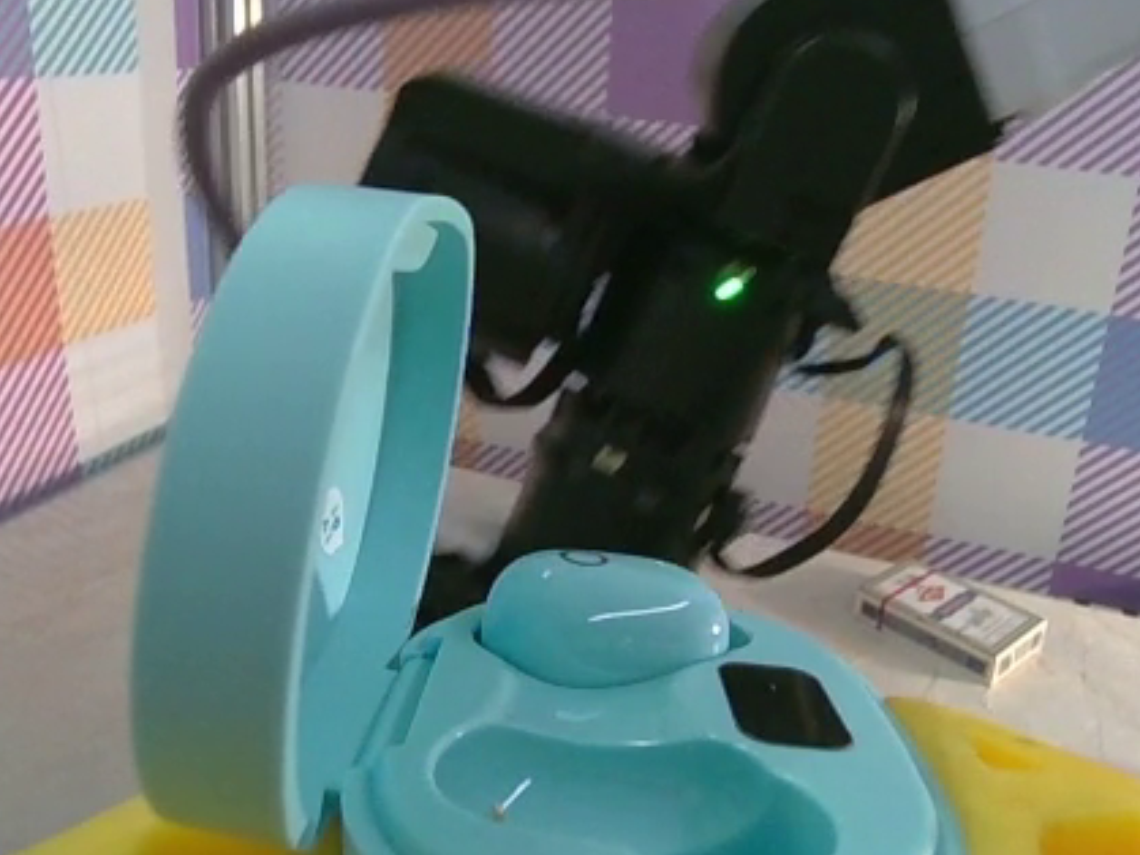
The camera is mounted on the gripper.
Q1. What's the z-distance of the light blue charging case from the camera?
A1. 0.069 meters

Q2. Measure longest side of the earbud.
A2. 0.020 meters

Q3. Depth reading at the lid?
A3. 0.054 meters

